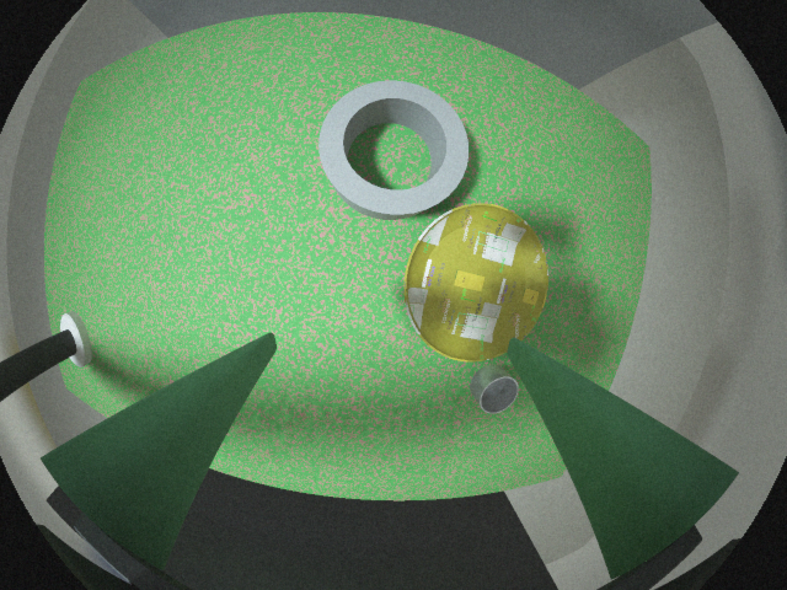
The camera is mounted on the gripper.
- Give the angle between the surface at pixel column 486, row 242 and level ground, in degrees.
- 0 deg
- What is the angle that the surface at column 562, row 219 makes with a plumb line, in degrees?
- 90 deg
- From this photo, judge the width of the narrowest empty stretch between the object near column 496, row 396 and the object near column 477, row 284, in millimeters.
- 19 millimetres
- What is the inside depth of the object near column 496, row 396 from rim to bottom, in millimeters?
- 26 millimetres
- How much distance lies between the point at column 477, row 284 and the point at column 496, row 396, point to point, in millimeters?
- 134 millimetres
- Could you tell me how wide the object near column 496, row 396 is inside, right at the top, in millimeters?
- 42 millimetres
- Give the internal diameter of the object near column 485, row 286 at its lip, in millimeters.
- 144 millimetres
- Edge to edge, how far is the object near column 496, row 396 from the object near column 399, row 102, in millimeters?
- 172 millimetres
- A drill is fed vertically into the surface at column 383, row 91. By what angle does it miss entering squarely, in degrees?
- 1 deg
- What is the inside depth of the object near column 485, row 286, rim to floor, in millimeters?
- 15 millimetres
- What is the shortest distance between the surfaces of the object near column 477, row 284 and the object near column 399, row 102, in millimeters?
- 11 millimetres
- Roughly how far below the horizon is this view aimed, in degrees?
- 77 deg
